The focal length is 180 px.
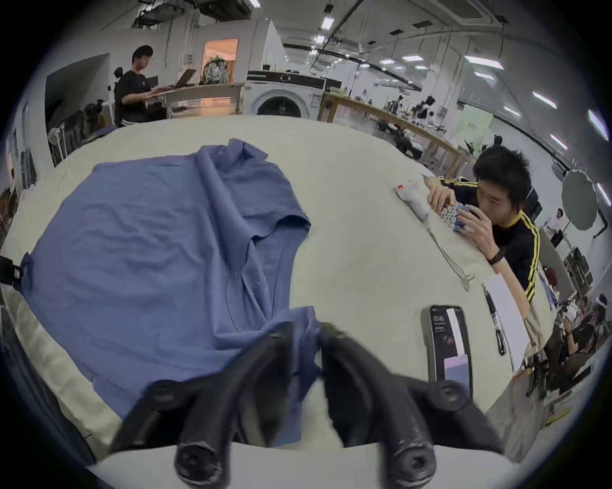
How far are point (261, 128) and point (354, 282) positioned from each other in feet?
2.098

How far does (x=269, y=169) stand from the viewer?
1.064 feet

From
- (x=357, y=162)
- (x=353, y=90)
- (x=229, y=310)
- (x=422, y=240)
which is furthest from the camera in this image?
(x=353, y=90)

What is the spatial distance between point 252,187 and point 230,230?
0.115 meters

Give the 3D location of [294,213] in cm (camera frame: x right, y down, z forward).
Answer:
(-1.6, -4.3, 24.7)

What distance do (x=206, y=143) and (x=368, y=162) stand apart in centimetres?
49.3

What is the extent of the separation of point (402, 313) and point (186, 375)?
0.230 m

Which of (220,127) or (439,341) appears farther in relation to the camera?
(220,127)

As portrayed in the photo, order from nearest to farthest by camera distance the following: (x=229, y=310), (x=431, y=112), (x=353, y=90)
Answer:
1. (x=229, y=310)
2. (x=431, y=112)
3. (x=353, y=90)

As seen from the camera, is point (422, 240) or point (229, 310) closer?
point (229, 310)

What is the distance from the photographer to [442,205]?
405 millimetres

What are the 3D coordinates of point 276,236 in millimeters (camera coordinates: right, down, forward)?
(-39, -10, 234)

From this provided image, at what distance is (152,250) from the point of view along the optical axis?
0.606ft

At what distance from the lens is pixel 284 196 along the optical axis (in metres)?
0.289

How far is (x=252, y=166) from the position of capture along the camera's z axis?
32.5 centimetres

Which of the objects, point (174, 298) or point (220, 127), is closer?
point (174, 298)

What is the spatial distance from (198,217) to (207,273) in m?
0.103

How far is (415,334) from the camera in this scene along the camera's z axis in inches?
6.83

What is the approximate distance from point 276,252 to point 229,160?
233mm

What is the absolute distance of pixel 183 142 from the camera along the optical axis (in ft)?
1.353

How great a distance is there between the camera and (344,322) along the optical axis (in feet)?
0.578

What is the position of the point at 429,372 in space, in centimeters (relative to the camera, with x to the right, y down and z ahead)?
(14.1, 14.6, 14.1)

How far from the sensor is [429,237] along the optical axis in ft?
1.002
